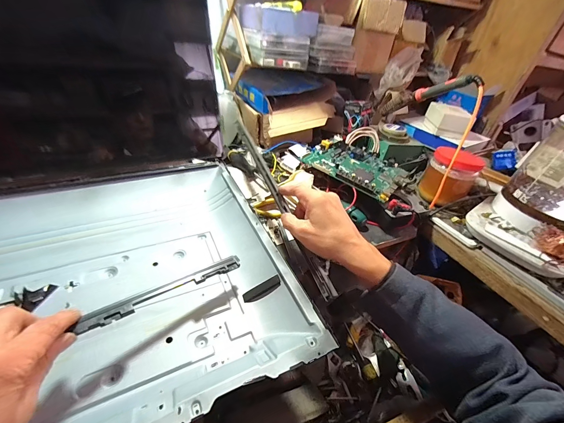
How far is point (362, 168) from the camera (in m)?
0.577
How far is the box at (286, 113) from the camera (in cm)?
73.2
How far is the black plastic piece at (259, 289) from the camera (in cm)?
36.6
